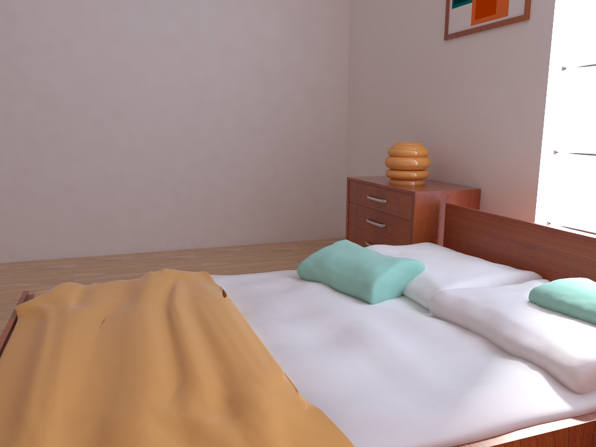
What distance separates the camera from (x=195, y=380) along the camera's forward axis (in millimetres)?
1239

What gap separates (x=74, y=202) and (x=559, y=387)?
10.9 ft

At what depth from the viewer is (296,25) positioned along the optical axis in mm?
3991

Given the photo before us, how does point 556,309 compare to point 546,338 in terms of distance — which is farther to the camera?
point 556,309

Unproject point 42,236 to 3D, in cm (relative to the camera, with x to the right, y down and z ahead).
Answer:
(-180, 9, 364)

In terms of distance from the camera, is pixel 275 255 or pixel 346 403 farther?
pixel 275 255

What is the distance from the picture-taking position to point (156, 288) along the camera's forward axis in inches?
76.5

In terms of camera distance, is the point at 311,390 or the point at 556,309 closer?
the point at 311,390

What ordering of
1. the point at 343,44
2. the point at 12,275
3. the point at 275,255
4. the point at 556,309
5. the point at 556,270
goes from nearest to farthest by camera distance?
the point at 556,309, the point at 556,270, the point at 12,275, the point at 275,255, the point at 343,44

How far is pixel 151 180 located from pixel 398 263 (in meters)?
2.40

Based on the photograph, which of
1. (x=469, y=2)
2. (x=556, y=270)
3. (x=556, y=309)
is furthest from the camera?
(x=469, y=2)

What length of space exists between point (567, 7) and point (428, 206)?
1081 mm

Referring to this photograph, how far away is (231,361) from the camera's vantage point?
134 cm

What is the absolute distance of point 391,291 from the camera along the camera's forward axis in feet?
6.42

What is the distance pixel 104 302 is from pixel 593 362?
1533mm

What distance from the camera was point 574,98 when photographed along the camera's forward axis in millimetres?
2385

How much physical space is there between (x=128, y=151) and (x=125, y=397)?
2.84m

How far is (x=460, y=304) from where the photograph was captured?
66.7 inches

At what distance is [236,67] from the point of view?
12.8 feet

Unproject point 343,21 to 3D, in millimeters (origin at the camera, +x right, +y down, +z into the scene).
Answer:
(359, -1607, 4113)

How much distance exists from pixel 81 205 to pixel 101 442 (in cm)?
296

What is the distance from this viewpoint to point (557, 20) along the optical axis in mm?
2273

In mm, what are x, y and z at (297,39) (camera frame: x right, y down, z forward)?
(-7, -1427, 4012)
